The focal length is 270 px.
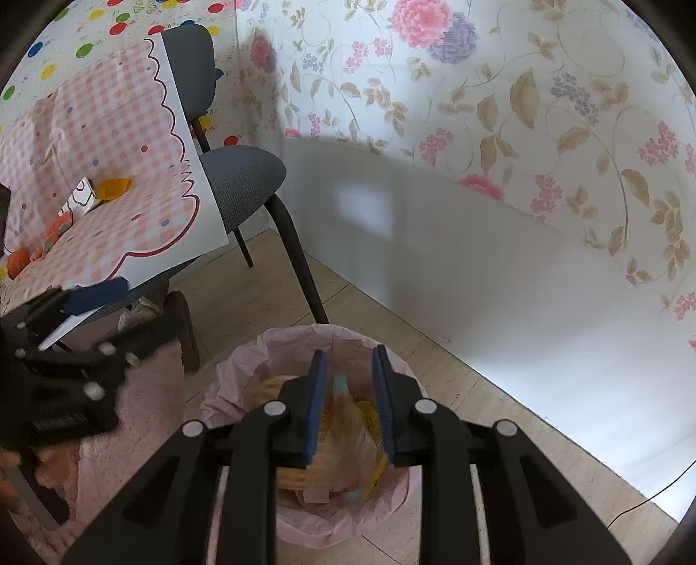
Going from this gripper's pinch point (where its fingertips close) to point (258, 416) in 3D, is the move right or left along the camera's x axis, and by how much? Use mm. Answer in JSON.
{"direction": "left", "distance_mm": 28}

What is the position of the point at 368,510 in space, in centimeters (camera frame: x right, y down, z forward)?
(2.2, 22.4, 20.8)

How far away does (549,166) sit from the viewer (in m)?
0.248

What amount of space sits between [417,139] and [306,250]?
1.977 feet

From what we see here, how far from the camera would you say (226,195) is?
24.0 cm

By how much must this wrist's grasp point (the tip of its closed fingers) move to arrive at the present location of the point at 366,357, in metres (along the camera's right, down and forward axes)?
(0.024, 0.046, 0.213)

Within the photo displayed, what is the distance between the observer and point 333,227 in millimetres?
710

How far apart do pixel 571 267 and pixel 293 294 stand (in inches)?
27.81

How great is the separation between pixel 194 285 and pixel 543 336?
40.11 inches

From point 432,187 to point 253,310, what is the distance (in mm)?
592

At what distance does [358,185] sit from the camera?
551mm

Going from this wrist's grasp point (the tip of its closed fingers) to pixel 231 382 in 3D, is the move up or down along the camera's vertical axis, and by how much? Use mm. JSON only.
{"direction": "down", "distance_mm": 78}

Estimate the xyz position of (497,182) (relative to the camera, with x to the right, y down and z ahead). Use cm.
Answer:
(22.1, -16.2, 32.3)

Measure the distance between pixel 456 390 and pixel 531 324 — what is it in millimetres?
251

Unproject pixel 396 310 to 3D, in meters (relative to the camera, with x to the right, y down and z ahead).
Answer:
(0.133, 0.045, 0.707)

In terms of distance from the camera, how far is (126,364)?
88 millimetres

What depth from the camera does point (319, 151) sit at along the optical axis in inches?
22.69

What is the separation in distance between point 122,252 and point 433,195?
1.501 ft

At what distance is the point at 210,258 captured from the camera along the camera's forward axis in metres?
0.942

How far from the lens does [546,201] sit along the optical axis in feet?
0.910

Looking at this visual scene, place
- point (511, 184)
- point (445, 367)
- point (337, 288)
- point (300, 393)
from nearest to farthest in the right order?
point (300, 393)
point (511, 184)
point (445, 367)
point (337, 288)

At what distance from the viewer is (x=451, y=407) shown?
539mm

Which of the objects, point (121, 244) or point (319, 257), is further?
point (319, 257)

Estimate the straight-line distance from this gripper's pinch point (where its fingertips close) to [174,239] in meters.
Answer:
0.198

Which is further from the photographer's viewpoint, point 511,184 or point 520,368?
point 520,368

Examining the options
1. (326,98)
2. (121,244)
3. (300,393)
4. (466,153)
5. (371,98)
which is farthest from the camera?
(326,98)
